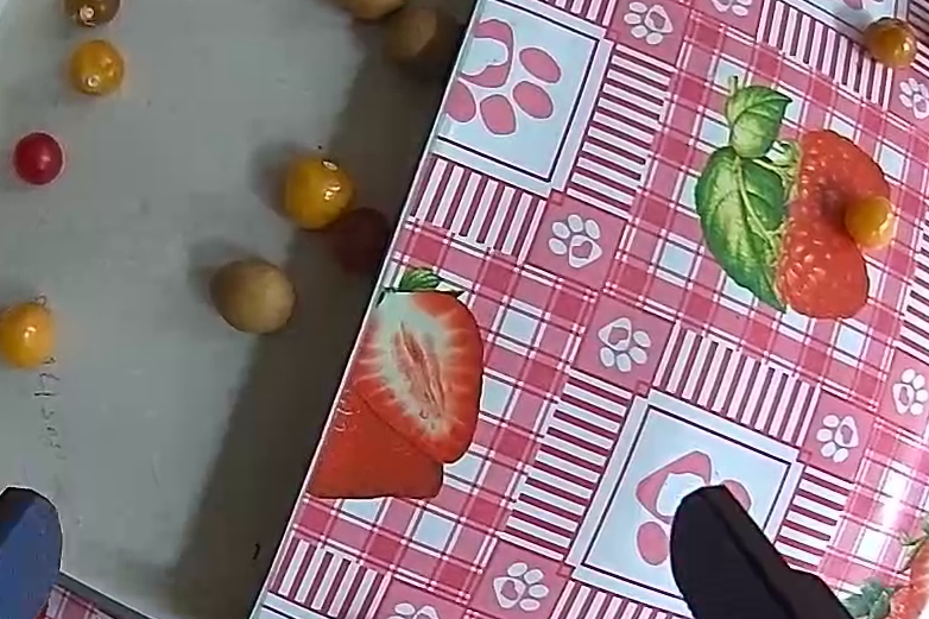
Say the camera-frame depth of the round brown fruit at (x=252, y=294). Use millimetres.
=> About 237 millimetres from the camera.
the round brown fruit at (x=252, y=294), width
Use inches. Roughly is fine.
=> About 1 inch, judging by the image.
